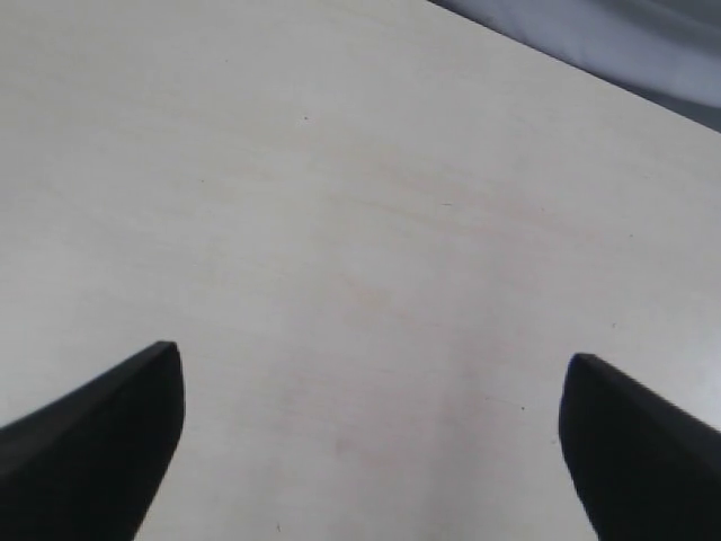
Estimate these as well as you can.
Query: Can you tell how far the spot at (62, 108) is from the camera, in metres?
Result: 0.375 m
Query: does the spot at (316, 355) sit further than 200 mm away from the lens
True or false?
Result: True
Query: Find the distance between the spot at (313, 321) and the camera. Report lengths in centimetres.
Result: 38.9 cm
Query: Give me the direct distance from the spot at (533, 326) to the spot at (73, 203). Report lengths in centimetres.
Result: 34.7 cm
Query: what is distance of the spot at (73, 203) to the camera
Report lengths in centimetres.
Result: 36.1 cm
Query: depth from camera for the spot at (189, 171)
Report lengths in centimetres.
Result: 39.1 cm
